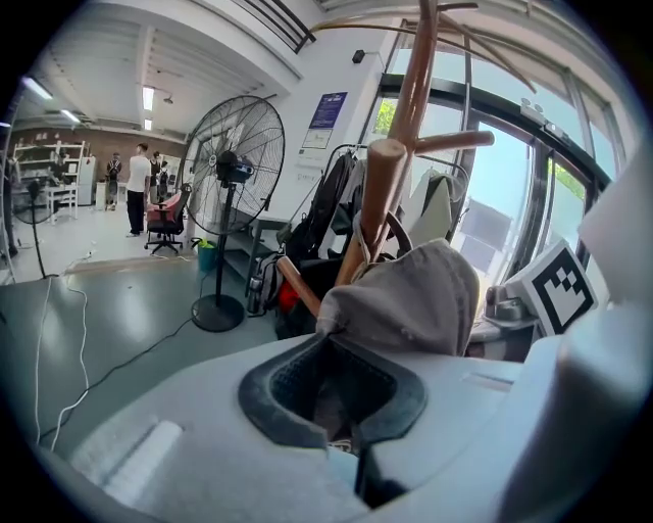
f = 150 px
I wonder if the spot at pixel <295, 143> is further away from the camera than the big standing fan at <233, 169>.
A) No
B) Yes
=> B
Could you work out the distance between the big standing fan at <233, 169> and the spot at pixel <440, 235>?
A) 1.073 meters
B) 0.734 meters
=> A
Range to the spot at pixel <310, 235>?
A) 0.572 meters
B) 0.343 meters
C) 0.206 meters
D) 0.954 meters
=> D
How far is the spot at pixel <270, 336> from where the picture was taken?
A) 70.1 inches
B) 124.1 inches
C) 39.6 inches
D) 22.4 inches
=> C
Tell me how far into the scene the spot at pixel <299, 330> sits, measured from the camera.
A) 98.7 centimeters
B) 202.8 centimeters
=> A
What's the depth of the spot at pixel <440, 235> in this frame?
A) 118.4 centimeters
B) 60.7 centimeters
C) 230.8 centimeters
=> B
